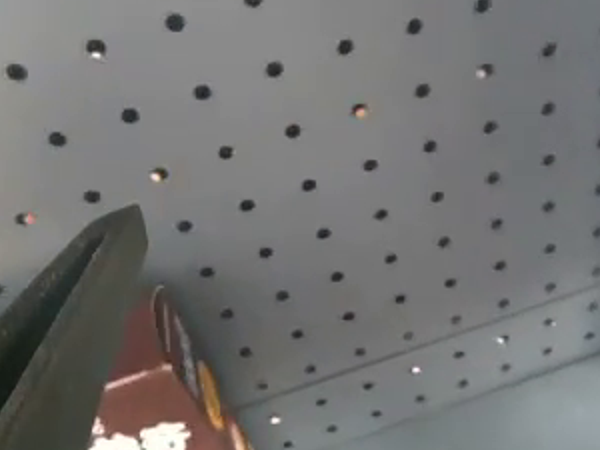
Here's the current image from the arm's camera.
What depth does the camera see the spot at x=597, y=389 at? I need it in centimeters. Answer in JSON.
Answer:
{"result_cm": 33.6}
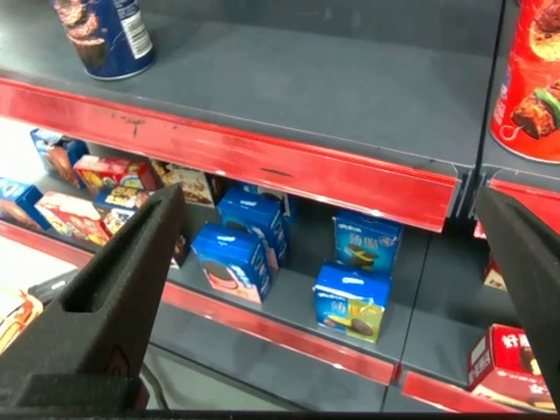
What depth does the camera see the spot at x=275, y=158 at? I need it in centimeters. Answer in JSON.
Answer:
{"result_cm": 28.8}
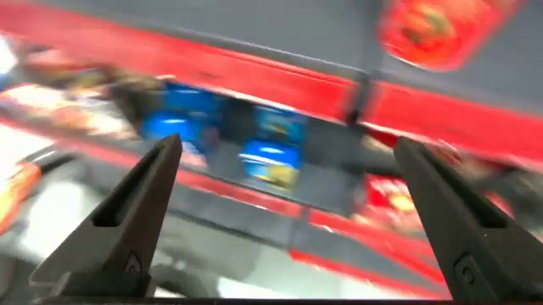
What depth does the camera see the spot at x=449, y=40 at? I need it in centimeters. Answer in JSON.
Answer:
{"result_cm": 19.4}
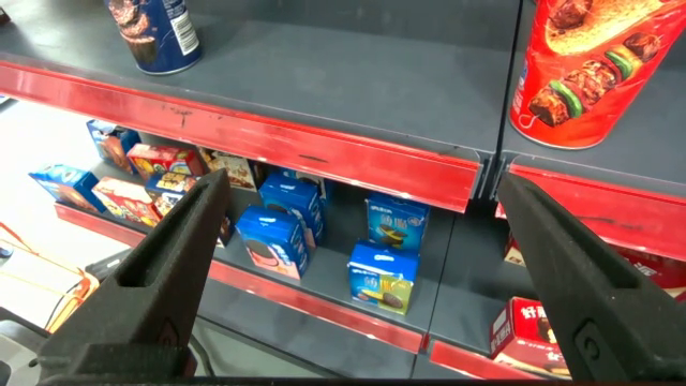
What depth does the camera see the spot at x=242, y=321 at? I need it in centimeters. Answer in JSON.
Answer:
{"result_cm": 97.8}
